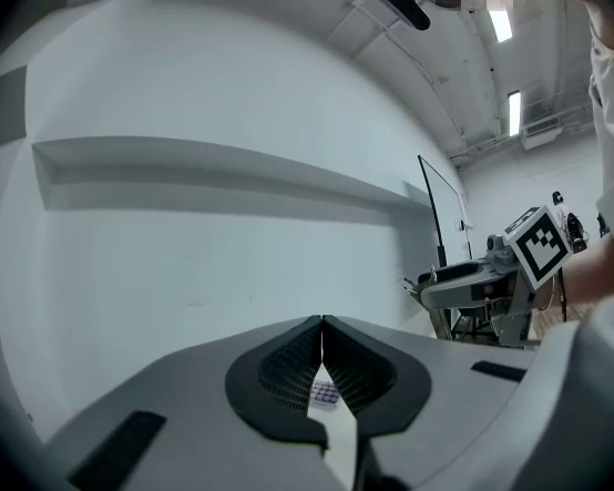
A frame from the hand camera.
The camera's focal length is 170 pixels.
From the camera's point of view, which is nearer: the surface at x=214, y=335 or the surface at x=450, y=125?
The surface at x=214, y=335
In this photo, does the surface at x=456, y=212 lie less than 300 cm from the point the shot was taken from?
Yes
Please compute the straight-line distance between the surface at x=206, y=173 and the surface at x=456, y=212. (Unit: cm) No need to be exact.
198 cm
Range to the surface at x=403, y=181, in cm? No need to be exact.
103 cm
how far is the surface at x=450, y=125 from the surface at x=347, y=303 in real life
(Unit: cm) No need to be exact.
391 cm
